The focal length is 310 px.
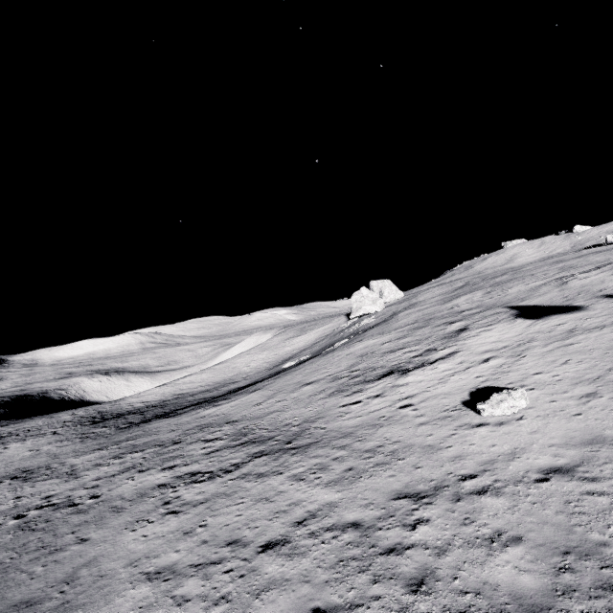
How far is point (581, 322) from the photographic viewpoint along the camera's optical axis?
1762 cm

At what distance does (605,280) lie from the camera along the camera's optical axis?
23547 millimetres

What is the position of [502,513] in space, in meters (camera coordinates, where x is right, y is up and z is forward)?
(5.00, -5.29, 7.82)

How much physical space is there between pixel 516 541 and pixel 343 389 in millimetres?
14074

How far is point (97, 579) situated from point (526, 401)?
1630 centimetres

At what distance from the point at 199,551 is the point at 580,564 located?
1003cm

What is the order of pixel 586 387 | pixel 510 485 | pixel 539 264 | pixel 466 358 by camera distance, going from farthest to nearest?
1. pixel 539 264
2. pixel 466 358
3. pixel 586 387
4. pixel 510 485

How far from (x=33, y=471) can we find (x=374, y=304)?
53.0 meters

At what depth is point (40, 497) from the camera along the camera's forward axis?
60.2ft

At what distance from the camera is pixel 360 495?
33.4 feet

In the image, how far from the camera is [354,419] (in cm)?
1597

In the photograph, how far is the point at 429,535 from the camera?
787cm

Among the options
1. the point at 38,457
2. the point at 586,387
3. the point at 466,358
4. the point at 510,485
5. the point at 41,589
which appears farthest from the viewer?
the point at 38,457

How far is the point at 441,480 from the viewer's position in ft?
31.8

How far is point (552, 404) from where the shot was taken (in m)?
11.5

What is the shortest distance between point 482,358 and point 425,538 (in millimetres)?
12480

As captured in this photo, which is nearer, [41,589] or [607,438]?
[607,438]

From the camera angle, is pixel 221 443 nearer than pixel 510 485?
No

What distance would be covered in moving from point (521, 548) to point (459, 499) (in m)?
1.94

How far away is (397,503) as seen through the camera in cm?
933

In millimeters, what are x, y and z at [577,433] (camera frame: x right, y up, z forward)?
(8566, -4018, 9703)

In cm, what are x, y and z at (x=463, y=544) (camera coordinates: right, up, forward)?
(376, -571, 735)

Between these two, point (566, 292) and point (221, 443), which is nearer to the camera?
point (221, 443)
